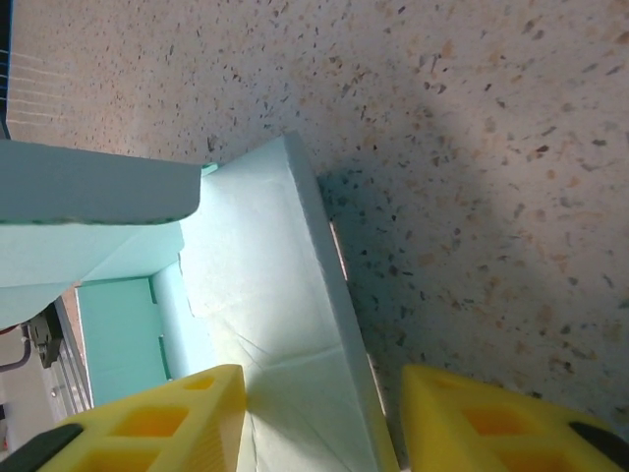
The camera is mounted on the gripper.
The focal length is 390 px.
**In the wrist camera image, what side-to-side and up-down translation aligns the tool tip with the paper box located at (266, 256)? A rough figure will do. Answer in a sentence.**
Move 14 mm to the left and 25 mm up to align with the paper box located at (266, 256).

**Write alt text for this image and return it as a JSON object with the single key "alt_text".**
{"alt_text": "Yellow gripper fingers in front of an open light teal cardboard box on a speckled beige surface"}

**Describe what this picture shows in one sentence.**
A wrist or gripper camera looks past two yellow gripper fingers at an open, pale teal cardboard box on a speckled surface.

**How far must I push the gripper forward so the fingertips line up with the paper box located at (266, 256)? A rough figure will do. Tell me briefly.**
The paper box located at (266, 256): 19 mm.

